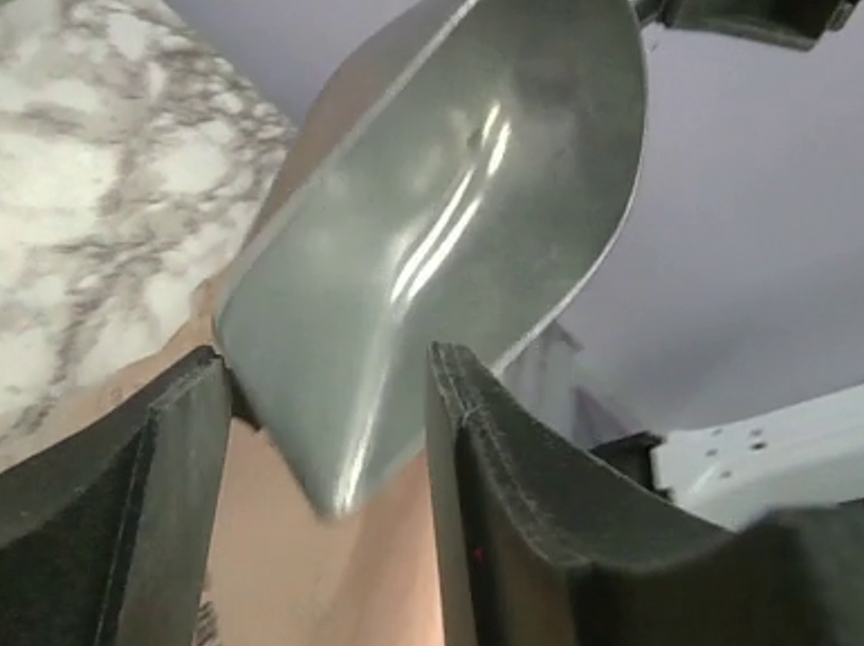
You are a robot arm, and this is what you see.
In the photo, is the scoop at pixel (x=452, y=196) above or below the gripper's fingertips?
above
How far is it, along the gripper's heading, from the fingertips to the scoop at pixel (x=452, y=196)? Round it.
roughly 6 cm
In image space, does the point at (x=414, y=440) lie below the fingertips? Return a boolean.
true
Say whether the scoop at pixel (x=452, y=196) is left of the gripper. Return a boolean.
false
